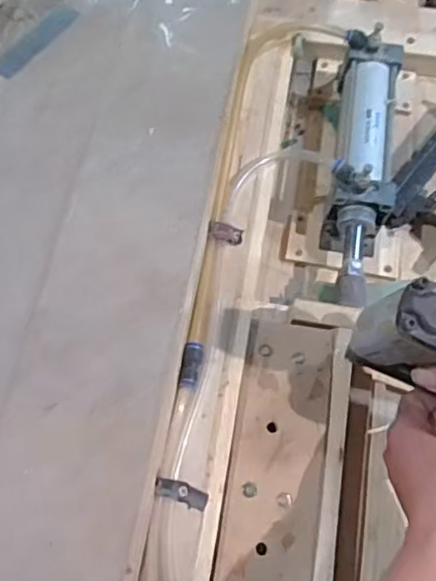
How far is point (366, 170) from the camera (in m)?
0.573
